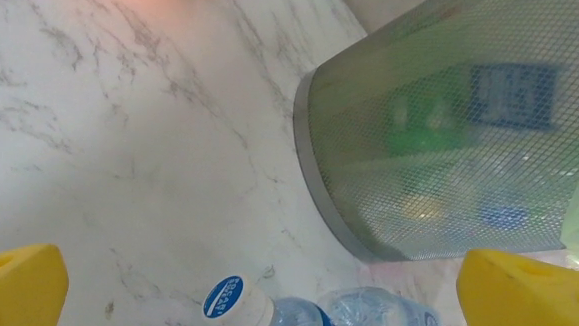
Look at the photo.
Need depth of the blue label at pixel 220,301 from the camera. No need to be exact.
19 centimetres
